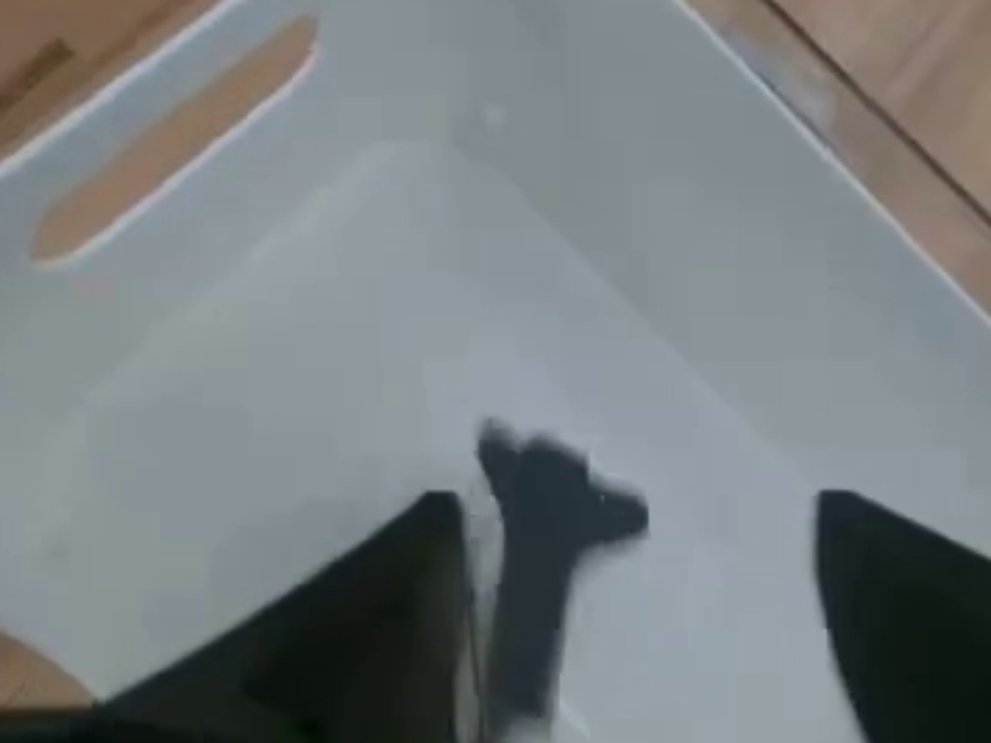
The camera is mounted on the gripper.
Where do I need to move, side to side and up and down, to be pointing at the small dark stapler remover at (544, 555)? Roughly is fine. 16 millimeters to the left and 50 millimeters down to line up with the small dark stapler remover at (544, 555).
how much further does the gripper need to advance to be level with the small dark stapler remover at (544, 555)
Roughly is fine. Estimated 80 millimeters.
